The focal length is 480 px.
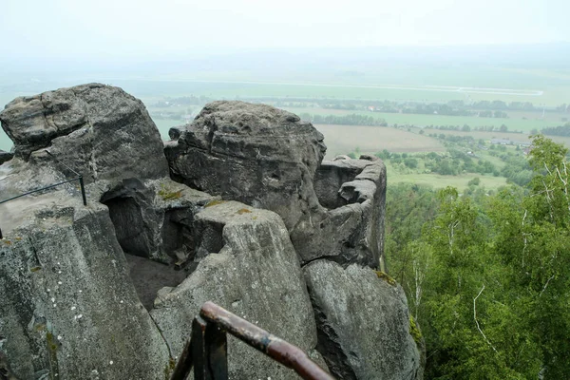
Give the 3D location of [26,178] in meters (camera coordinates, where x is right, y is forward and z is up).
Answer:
(-4.61, 8.46, 0.21)

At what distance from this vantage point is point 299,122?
1015 centimetres

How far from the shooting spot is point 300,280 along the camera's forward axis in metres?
9.12

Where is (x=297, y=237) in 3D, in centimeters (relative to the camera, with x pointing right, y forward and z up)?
(26, 977, -97)

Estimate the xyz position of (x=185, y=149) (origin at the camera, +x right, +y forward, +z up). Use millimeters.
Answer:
(-2233, 10695, 908)

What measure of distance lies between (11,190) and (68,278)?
8.16ft

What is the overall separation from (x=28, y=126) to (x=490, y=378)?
1161 centimetres

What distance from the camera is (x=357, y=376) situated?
358 inches

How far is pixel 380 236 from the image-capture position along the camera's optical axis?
12.8 m

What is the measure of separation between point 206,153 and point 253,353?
439 centimetres

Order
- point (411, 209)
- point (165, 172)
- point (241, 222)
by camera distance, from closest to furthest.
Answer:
point (241, 222) < point (165, 172) < point (411, 209)

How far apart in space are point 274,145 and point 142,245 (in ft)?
11.6

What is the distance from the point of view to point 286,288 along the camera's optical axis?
870 cm

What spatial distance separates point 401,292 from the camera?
10.5m

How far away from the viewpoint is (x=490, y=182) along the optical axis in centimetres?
7675

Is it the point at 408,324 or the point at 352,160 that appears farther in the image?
the point at 352,160

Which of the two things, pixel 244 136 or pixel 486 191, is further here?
pixel 486 191

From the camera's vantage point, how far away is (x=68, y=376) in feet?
21.4

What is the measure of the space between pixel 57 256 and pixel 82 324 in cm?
104

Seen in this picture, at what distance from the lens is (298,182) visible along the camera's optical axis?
979 cm

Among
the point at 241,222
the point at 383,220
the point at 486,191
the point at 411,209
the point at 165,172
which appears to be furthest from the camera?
the point at 486,191

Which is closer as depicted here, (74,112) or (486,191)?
(74,112)

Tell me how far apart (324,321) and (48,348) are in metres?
4.85
